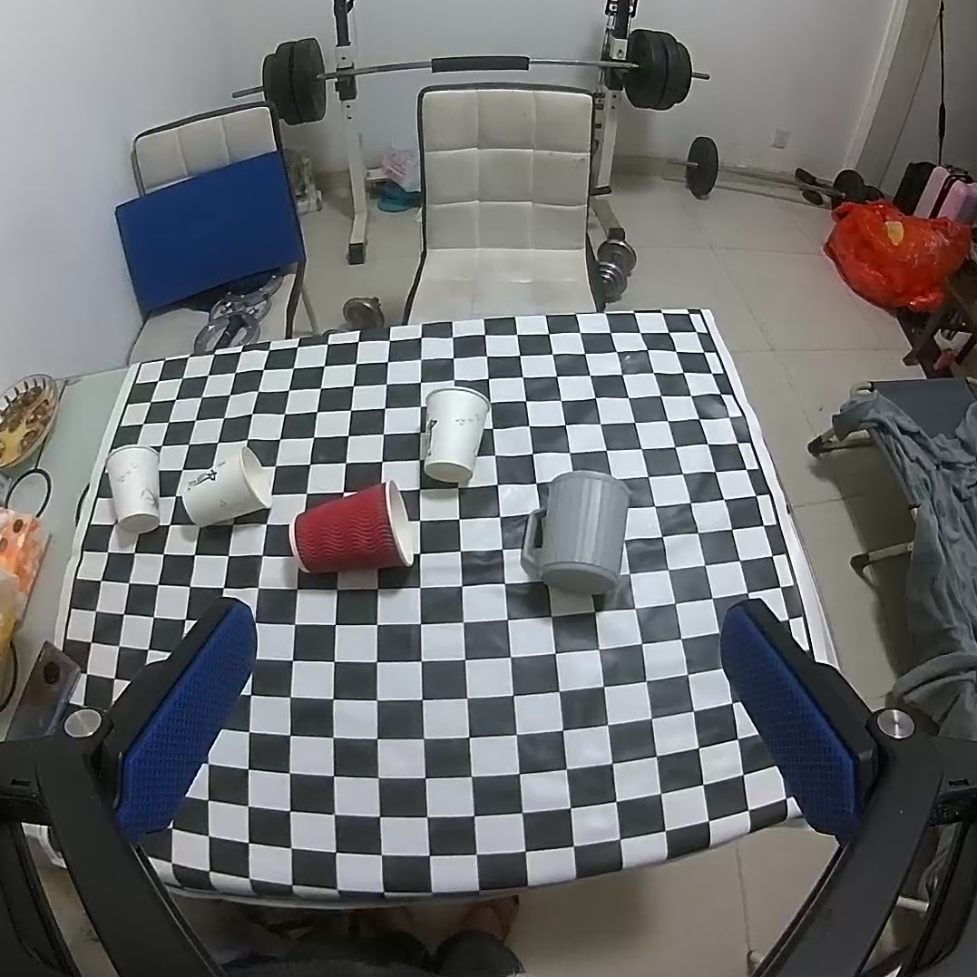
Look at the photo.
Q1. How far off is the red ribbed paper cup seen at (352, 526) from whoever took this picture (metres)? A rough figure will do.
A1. 0.51 metres

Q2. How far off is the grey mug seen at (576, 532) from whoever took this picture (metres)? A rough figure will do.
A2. 0.51 metres

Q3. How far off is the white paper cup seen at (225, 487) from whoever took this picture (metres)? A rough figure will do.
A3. 0.55 metres

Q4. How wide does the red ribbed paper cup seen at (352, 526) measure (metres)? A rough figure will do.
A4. 0.08 metres

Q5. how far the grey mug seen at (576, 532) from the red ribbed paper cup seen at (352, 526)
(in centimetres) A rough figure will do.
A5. 21 centimetres

